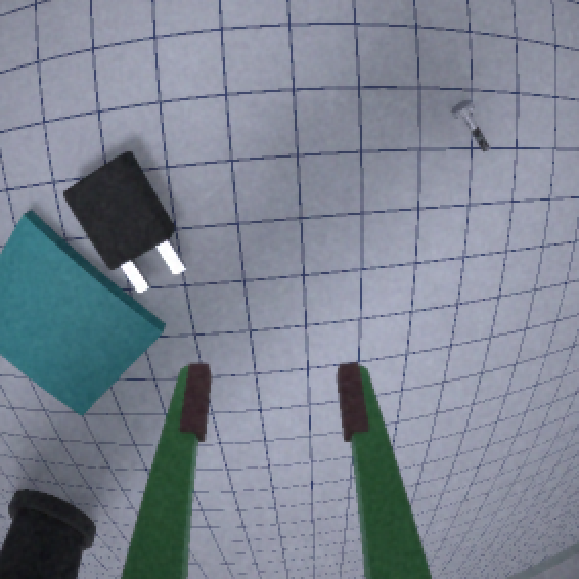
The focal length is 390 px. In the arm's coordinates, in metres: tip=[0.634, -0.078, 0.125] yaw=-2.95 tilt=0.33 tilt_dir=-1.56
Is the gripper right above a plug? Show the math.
Plug: pixel (123, 217)
Going straight down, the gripper lands at: (262, 252)
Gap right in the picture: about -0.063 m
Gap up in the picture: about 0.024 m
Picture right, in the arm's axes = (cos(yaw), sin(yaw)) = (cos(-2.95), sin(-2.95)) = (-0.982, -0.190)
Picture up, in the arm's axes = (-sin(yaw), cos(yaw)) = (0.190, -0.982)
Move = gap right * picture right + gap up * picture up = -0.063 * (-0.982, -0.190) + 0.024 * (0.190, -0.982) = (0.066, -0.012) m
New position = tip + move = (0.634, -0.078) + (0.066, -0.012) = (0.700, -0.090) m
Distance to move = sqrt(0.066^2 + (-0.012)^2) = 0.067 m
Lined up (within 0.02 m)? 0.067 >= 0.02, so no
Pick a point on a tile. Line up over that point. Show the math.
Tile: pixel (60, 318)
Going straight down, the gripper lands at: (262, 252)
Gap right in the picture: about -0.114 m
Gap up in the picture: about -0.034 m
Picture right, in the arm's axes = (cos(yaw), sin(yaw)) = (cos(-2.95), sin(-2.95)) = (-0.982, -0.190)
Picture up, in the arm's axes = (-sin(yaw), cos(yaw)) = (0.190, -0.982)
Move = gap right * picture right + gap up * picture up = -0.114 * (-0.982, -0.190) + (-0.034) * (0.190, -0.982) = (0.105, 0.055) m
New position = tip + move = (0.634, -0.078) + (0.105, 0.055) = (0.739, -0.023) m
Distance to move = sqrt(0.105^2 + 0.055^2) = 0.119 m
Lined up before moving (within 0.02 m)? 0.119 >= 0.02, so no
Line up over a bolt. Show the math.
Bolt: pixel (463, 111)
Going straight down, the gripper lands at: (262, 252)
Gap right in the picture: about 0.096 m
Gap up in the picture: about 0.073 m
Picture right, in the arm's axes = (cos(yaw), sin(yaw)) = (cos(-2.95), sin(-2.95)) = (-0.982, -0.190)
Picture up, in the arm's axes = (-sin(yaw), cos(yaw)) = (0.190, -0.982)
Move = gap right * picture right + gap up * picture up = 0.096 * (-0.982, -0.190) + 0.073 * (0.190, -0.982) = (-0.080, -0.090) m
New position = tip + move = (0.634, -0.078) + (-0.080, -0.090) = (0.554, -0.168) m
Distance to move = sqrt((-0.080)^2 + (-0.090)^2) = 0.120 m
Lined up before moving (within 0.02 m)? 0.120 >= 0.02, so no
